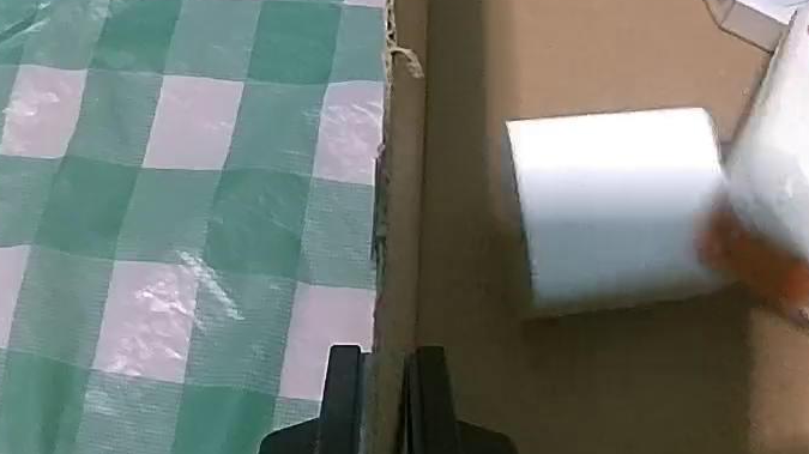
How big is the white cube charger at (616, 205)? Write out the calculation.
True size ≈ 5.2 cm
Edges: (608, 112), (626, 307)
Size in pixels = √((626 - 608)² + (307 - 112)²) = 196 px
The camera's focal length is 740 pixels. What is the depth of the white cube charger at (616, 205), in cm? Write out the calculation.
Distance from the camera = focal length × true size / size in pixels = 740 × 5.2 / 196 = 19.6 cm
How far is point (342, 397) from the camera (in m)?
0.105
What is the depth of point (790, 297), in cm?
18.0
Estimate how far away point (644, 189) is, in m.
0.183
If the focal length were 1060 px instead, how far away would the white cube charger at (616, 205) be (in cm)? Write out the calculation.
Distance from the camera = focal length × true size / size in pixels = 1060 × 5.2 / 196 = 28.1 cm
